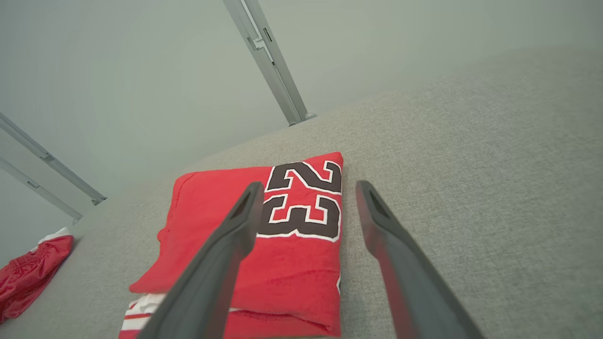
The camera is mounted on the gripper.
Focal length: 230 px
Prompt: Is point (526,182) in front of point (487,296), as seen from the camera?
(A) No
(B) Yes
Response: A

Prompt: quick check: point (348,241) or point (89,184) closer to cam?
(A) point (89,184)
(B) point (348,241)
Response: B

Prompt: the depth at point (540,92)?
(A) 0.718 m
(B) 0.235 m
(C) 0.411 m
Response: B

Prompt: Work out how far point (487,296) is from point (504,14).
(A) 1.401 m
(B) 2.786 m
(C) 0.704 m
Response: C

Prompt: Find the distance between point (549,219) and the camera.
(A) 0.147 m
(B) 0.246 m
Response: A

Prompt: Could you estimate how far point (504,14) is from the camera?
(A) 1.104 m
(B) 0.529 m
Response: B

